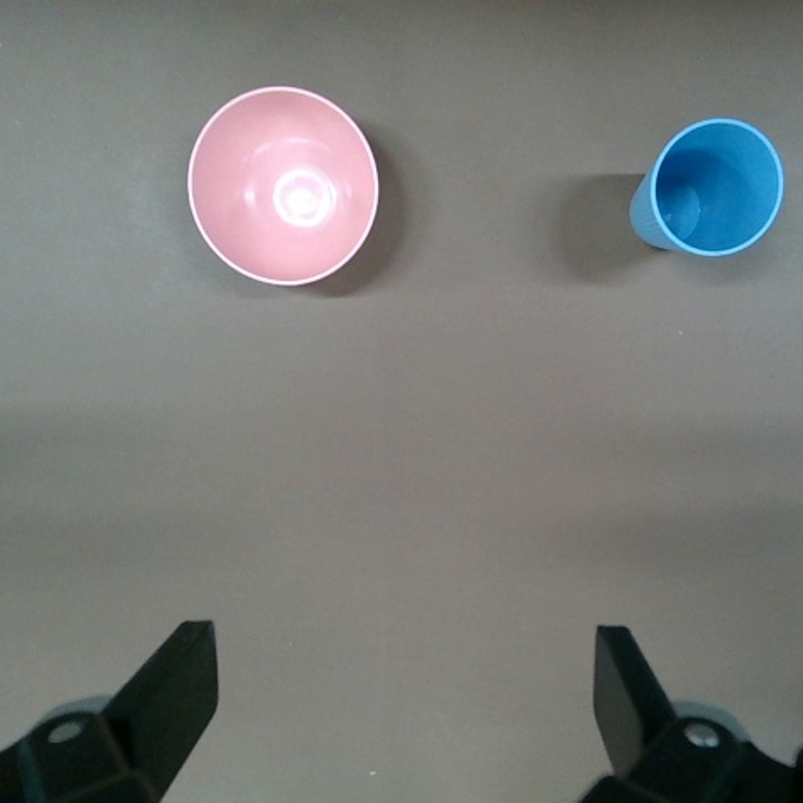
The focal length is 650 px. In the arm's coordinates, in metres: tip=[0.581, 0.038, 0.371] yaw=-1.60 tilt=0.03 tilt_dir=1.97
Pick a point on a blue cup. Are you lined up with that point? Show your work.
Blue cup: at (708, 199)
Spot straight below the gripper: (447, 419)
Offset right in the picture ≈ 0.199 m
Offset up in the picture ≈ 0.169 m
Picture right, in the arm's axes = (cos(yaw), sin(yaw)) = (cos(-1.60), sin(-1.60)) = (-0.029, -1.000)
Picture up, in the arm's axes = (-sin(yaw), cos(yaw)) = (1.000, -0.029)
Move = offset right * picture right + offset up * picture up = 0.199 * (-0.029, -1.000) + 0.169 * (1.000, -0.029) = (0.163, -0.204) m
Goal = tip + move = (0.581, 0.038) + (0.163, -0.204) = (0.744, -0.166) m
Distance to move = sqrt(0.163^2 + (-0.204)^2) = 0.261 m
Lined up (within 0.02 m)? 0.261 >= 0.02, so no
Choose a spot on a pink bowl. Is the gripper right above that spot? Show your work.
Pink bowl: at (285, 183)
Spot straight below the gripper: (447, 419)
Offset right in the picture ≈ -0.124 m
Offset up in the picture ≈ 0.188 m
Picture right, in the arm's axes = (cos(yaw), sin(yaw)) = (cos(-1.60), sin(-1.60)) = (-0.029, -1.000)
Picture up, in the arm's axes = (-sin(yaw), cos(yaw)) = (1.000, -0.029)
Move = offset right * picture right + offset up * picture up = -0.124 * (-0.029, -1.000) + 0.188 * (1.000, -0.029) = (0.192, 0.119) m
Goal = tip + move = (0.581, 0.038) + (0.192, 0.119) = (0.773, 0.157) m
Distance to move = sqrt(0.192^2 + 0.119^2) = 0.226 m
Lined up (within 0.02 m)? 0.226 >= 0.02, so no
